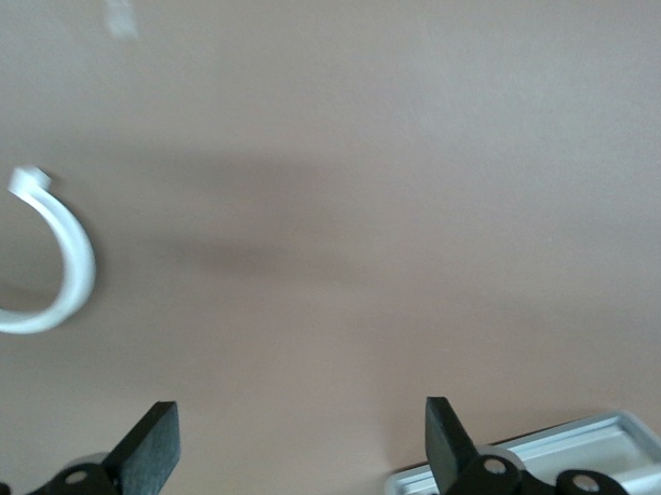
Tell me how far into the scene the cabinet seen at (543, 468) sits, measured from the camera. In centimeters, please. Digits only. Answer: 45.8
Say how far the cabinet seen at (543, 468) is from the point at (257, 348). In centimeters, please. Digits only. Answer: 34.4
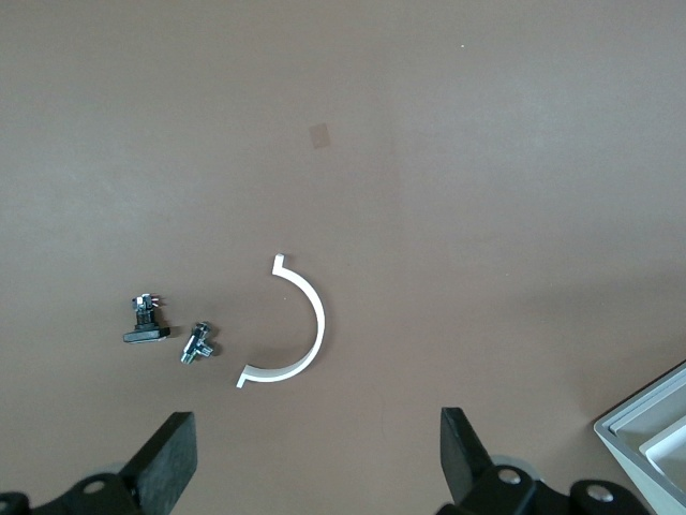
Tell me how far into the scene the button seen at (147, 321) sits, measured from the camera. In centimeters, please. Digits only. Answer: 57.5
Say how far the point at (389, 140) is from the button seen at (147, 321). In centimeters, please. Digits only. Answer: 41.4
